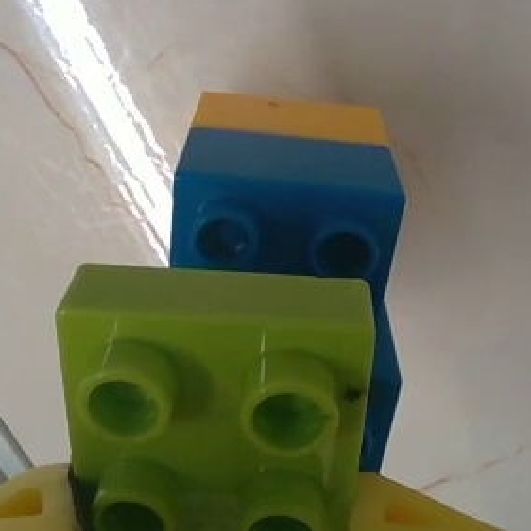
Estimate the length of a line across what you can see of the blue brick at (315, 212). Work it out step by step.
Actual size ≈ 3.2 cm
Opposite edges: (175, 189), (396, 226)
Apparent size = √((396 − 175)² + (226 − 189)²) = 224 px
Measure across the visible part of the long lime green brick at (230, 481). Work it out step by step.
Actual size ≈ 3.0 cm
Opposite edges: (76, 481), (356, 481)
Apparent size = 356 − 76 = 280 px
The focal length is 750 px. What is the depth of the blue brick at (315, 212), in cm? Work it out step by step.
Distance from the camera = focal length × actual size ÷ apparent size = 750 × 3.2 ÷ 224 = 10.7 cm
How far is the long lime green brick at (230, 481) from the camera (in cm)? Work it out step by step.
Distance from the camera = focal length × actual size ÷ apparent size = 750 × 3.0 ÷ 280 = 8.0 cm
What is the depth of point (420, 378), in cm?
20.3
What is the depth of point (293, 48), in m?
0.167
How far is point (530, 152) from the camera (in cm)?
17.0
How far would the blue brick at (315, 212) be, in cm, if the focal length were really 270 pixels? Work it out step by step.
Distance from the camera = focal length × actual size ÷ apparent size = 270 × 3.2 ÷ 224 = 3.9 cm
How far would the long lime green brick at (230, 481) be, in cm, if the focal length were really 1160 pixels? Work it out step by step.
Distance from the camera = focal length × actual size ÷ apparent size = 1160 × 3.0 ÷ 280 = 12.4 cm
